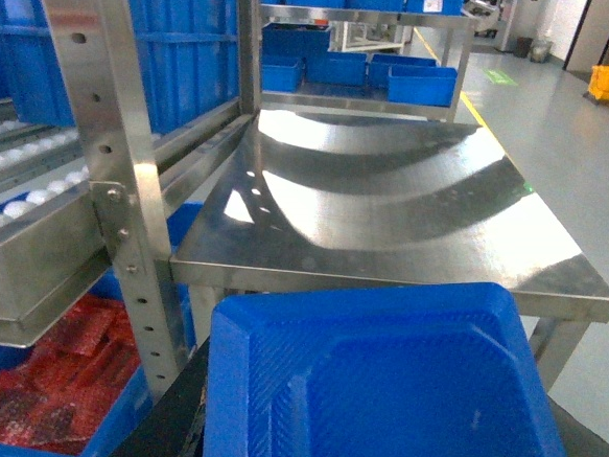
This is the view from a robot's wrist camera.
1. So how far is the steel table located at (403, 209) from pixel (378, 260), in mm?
150 millimetres.
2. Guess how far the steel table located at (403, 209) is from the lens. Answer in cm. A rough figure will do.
65 centimetres.
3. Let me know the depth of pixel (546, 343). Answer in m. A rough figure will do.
0.55 metres.
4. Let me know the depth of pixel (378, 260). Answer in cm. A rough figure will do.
54 centimetres.
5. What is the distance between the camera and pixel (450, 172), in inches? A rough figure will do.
31 inches.
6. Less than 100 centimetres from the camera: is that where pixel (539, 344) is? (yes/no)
Yes.
